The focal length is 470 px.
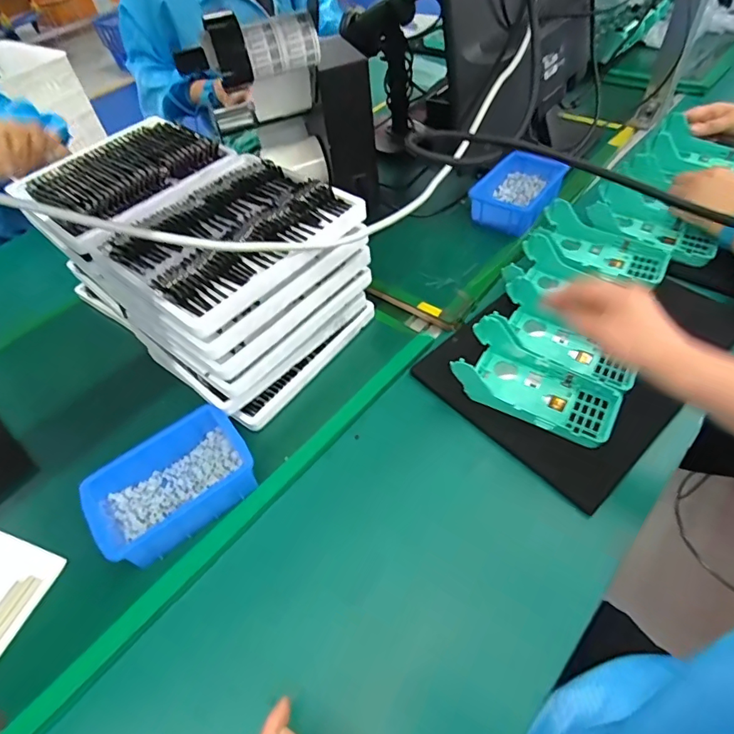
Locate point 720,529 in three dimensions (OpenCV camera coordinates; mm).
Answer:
(822, 378, 1086)

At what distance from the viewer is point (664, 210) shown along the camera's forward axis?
668mm

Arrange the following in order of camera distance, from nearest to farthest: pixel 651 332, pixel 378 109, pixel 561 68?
1. pixel 651 332
2. pixel 561 68
3. pixel 378 109

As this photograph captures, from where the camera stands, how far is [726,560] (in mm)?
1069

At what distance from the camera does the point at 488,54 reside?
24.38 inches

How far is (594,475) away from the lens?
46.5 cm

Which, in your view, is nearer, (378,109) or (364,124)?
(364,124)

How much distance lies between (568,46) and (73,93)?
1.476 metres

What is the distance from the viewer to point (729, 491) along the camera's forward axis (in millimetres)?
1085

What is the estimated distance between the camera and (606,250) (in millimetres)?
651

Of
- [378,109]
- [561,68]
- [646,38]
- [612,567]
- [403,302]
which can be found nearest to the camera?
[612,567]

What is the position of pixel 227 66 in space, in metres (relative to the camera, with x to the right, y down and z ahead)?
(-0.156, -0.338, 0.524)

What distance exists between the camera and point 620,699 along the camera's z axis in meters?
0.406

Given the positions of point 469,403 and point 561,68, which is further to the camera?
point 561,68

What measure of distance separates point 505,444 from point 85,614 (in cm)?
44.3

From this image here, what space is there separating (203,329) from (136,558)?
214mm

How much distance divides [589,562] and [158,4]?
48.35 inches

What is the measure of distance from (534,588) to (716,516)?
892 mm

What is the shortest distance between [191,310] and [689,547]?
1241mm

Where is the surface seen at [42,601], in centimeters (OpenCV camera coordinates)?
(-30.3, 21.9, 43.6)

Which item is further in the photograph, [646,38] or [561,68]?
[646,38]

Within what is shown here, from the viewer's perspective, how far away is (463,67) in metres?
0.614

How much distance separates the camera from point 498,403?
511 mm
